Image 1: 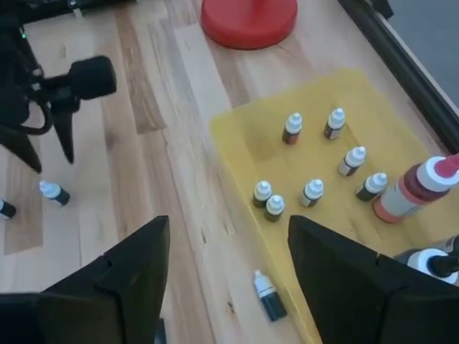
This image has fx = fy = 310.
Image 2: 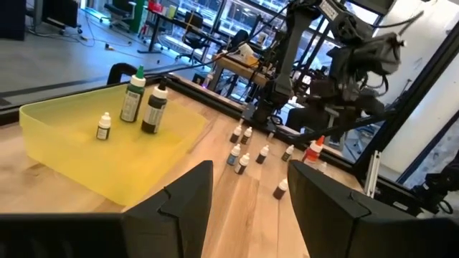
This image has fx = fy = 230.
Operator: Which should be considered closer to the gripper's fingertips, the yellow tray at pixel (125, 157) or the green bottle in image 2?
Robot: the yellow tray
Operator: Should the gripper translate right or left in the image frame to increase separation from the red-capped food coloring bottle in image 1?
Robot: left
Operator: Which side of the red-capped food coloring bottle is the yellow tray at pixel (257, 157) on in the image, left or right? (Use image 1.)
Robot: left
